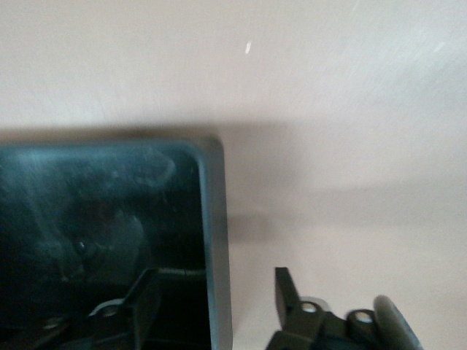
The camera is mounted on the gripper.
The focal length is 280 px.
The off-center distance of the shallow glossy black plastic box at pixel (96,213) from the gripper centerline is 11.6 cm left.
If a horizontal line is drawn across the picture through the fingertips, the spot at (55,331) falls below it.
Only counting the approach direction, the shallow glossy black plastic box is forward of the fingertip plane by 9.8 cm.
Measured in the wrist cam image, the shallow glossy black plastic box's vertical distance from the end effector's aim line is 1.4 cm up.
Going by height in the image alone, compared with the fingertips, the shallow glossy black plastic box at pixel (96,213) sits higher.
